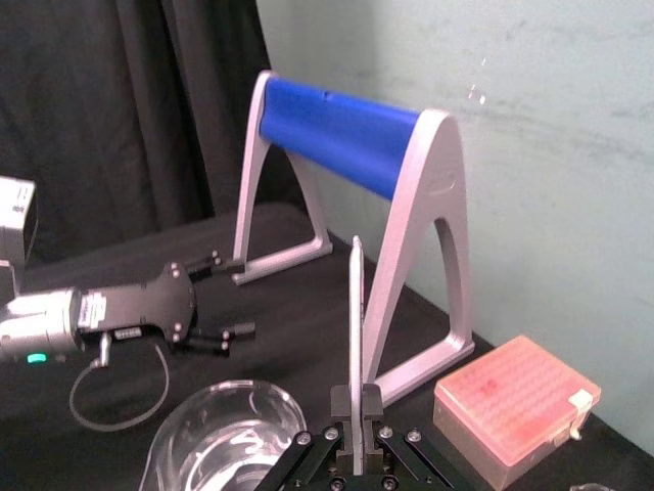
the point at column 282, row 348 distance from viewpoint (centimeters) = 47.4
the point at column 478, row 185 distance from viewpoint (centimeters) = 73.8
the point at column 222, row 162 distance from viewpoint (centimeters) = 89.2
